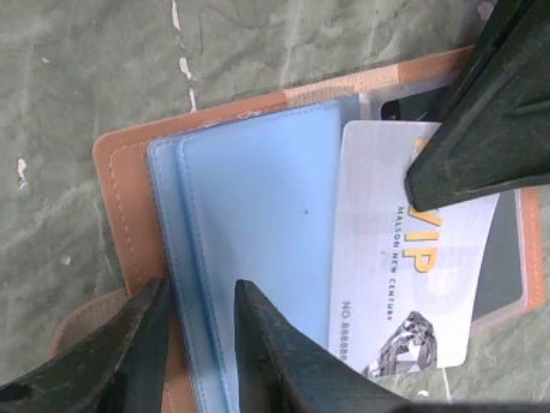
jaw tips to the white credit card forward along the approach axis - 2 centimeters.
sideways offset of the white credit card from fingertips - Right 6 centimeters.
